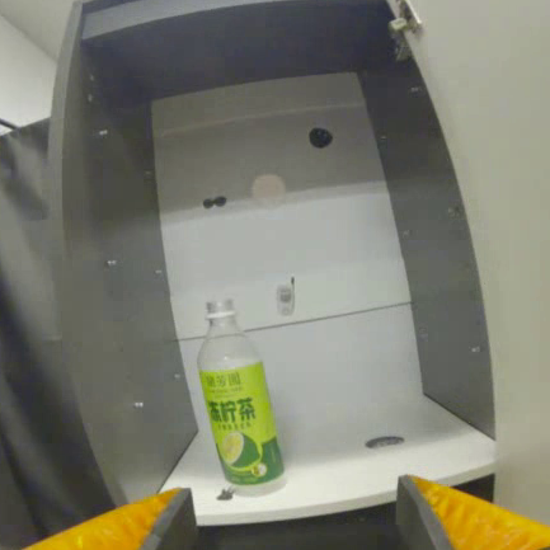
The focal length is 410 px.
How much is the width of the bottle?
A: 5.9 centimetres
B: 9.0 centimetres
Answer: A: 5.9 centimetres
